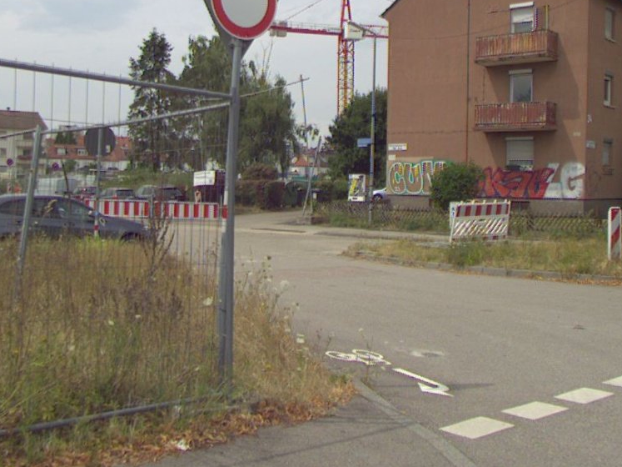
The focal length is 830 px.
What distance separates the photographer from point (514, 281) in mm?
14576

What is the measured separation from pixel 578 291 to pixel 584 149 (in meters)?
22.8

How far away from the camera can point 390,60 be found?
39704 millimetres

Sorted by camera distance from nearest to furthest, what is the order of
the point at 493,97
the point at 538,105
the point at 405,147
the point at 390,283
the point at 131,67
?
the point at 131,67 < the point at 390,283 < the point at 538,105 < the point at 493,97 < the point at 405,147

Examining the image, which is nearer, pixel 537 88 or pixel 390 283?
pixel 390 283

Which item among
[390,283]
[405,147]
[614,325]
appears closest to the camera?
[614,325]

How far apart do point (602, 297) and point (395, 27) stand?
93.8 ft

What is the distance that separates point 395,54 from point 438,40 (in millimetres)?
2252

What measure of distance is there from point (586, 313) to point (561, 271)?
14.9 ft

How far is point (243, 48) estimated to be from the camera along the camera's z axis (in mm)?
60936

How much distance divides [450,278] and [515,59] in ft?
76.9

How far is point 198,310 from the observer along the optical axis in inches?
281

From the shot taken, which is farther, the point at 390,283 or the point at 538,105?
the point at 538,105

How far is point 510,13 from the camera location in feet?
119

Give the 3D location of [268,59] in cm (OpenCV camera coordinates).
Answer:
(-314, -1223, 5981)

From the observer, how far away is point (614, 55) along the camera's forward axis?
3648 centimetres

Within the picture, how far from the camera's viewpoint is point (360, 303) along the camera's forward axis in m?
11.5

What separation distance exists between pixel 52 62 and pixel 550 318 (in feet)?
25.1

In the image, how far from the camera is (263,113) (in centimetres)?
5677

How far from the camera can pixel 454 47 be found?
124 ft

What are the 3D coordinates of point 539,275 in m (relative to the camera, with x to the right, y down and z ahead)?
(4.05, 0.71, 15.45)

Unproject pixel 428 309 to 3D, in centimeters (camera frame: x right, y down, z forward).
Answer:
(148, 93, 1097)

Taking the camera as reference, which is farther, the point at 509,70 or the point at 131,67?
the point at 509,70
